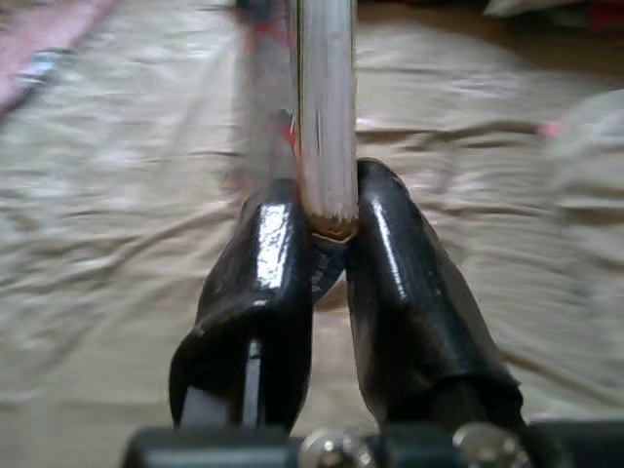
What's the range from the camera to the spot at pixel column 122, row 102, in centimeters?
74.7 centimeters
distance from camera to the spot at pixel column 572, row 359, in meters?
0.386 meters
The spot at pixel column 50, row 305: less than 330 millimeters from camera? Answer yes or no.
no
